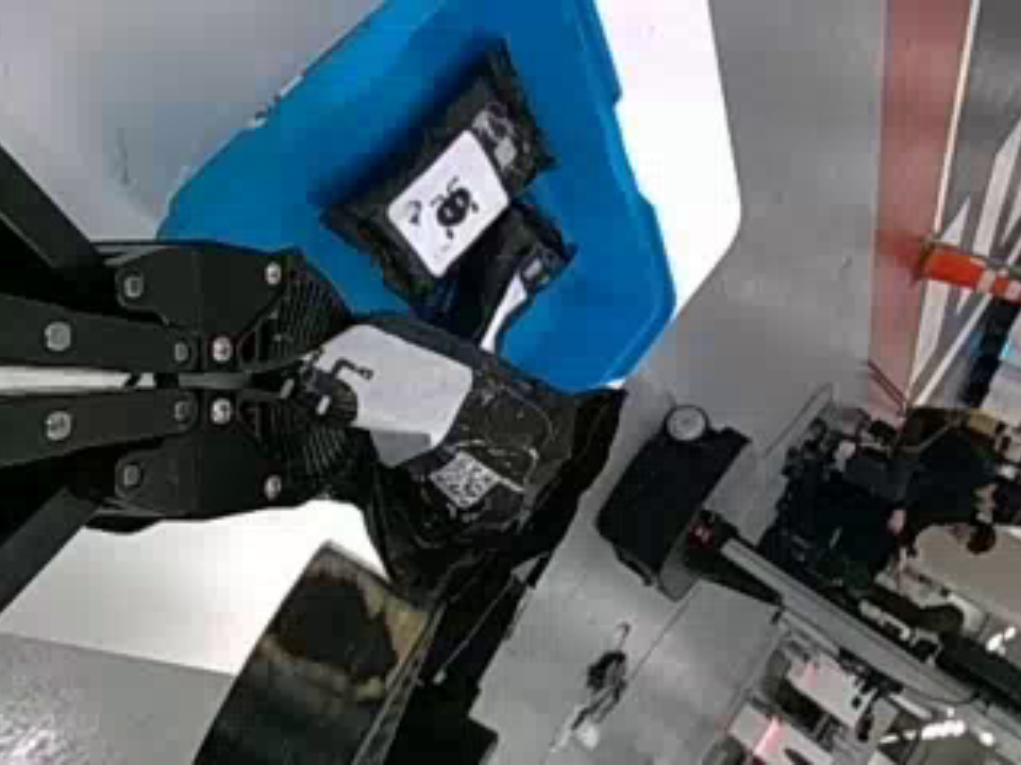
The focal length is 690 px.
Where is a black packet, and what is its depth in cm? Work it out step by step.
Location: (416, 218)
Opposite edges: (374, 258), (527, 105)
Span in the image = √((527 - 374)² + (258 - 105)²) = 216 px
Actual span ≈ 12.4 cm
Depth = focal length × actual span / span in the image = 690 × 12.4 / 216 = 39.6 cm
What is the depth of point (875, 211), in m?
3.406
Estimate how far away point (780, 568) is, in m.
2.245
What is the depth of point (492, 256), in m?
0.425
